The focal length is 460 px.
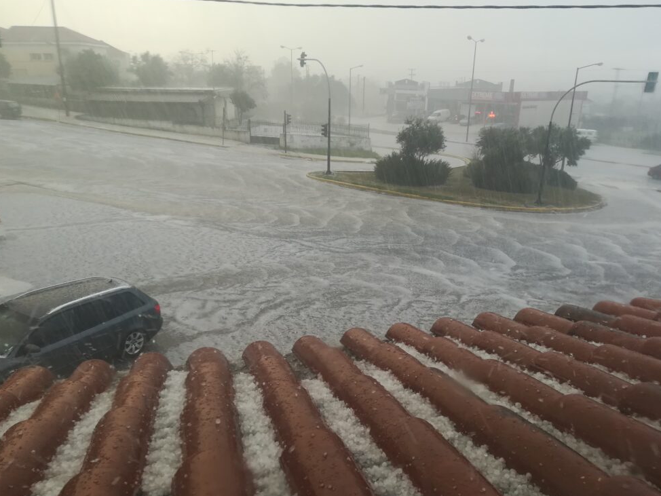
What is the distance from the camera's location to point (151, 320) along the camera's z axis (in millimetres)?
8196

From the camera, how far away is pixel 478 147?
3590 cm

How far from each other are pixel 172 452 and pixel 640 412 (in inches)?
108

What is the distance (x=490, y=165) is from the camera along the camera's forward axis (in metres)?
28.5

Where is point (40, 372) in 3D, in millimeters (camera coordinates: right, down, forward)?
(-2542, 1088, 4005)

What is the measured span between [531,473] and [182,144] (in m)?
41.9

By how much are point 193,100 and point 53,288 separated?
46.7m

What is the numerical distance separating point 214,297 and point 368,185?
1797cm

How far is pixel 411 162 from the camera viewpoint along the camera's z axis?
28.6 m

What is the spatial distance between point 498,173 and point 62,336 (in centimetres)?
2638

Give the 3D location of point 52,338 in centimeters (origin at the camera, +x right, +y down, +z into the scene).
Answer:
(-416, 136, 684)

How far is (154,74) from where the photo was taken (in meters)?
72.2

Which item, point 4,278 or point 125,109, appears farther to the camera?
point 125,109

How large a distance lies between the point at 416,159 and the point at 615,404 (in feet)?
88.9

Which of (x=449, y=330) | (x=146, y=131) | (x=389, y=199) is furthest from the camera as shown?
(x=146, y=131)

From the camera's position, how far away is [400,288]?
11236 mm

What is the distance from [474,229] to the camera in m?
18.1

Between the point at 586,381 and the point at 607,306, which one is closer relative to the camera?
the point at 586,381

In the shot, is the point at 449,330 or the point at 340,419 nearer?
the point at 340,419

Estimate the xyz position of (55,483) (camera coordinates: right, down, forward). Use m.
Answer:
(-1.37, 1.17, 2.27)

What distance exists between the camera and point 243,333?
8.73 m

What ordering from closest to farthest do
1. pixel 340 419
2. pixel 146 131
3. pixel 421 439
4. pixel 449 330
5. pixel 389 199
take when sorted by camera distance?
pixel 421 439 < pixel 340 419 < pixel 449 330 < pixel 389 199 < pixel 146 131

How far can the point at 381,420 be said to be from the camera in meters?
2.64
